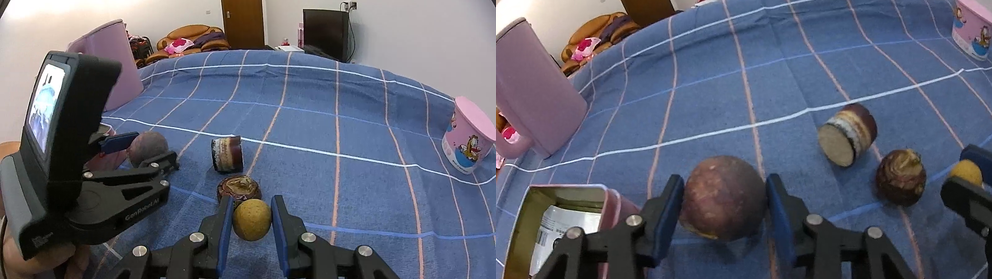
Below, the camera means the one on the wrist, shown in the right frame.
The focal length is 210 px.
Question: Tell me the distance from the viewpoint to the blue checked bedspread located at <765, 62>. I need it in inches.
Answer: 9

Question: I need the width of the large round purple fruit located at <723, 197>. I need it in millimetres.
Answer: 42

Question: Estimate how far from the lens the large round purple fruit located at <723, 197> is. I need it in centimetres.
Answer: 9

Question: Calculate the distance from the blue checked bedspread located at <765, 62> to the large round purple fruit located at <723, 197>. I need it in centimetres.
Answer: 19

